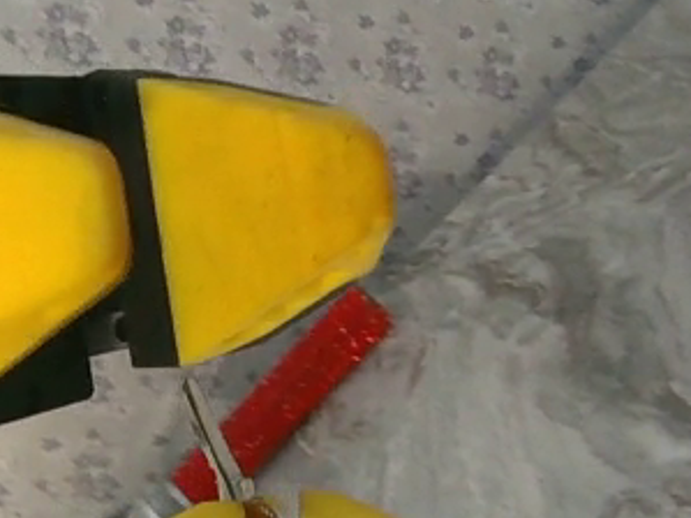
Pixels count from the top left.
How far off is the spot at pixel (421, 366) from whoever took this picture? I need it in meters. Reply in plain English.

Relative to the camera, the spot at pixel (421, 366) sits at a depth of 0.594 meters.

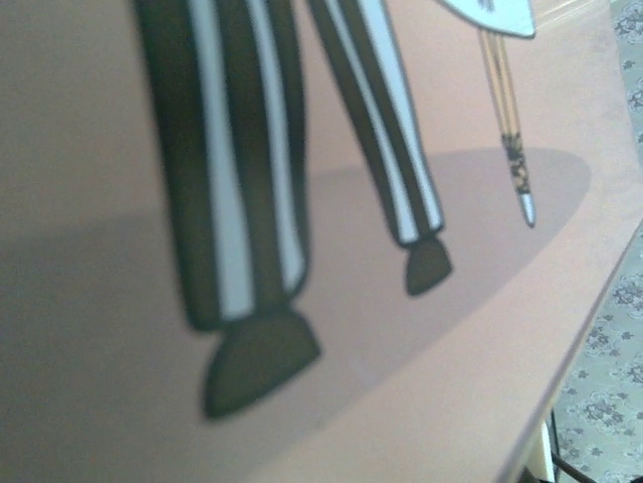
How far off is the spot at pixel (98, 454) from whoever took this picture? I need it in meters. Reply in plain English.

Relative to the camera, the spot at pixel (98, 454) sits at a depth of 0.086 meters.

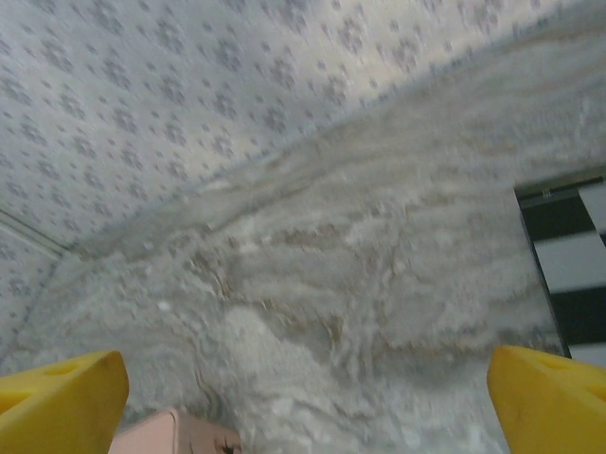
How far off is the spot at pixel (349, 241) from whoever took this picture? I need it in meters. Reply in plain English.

Relative to the camera, the spot at pixel (349, 241) sits at a depth of 0.428 meters.

